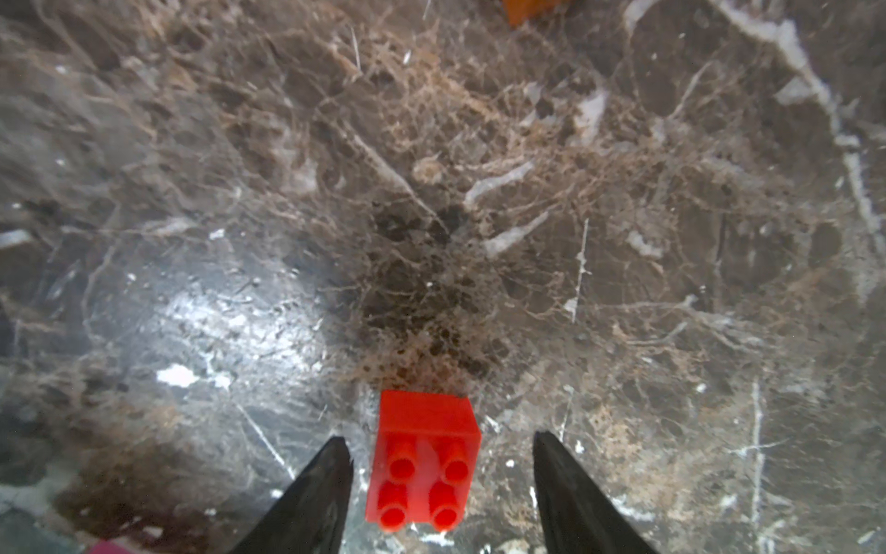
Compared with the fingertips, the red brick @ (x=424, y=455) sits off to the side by 0.006 meters left.
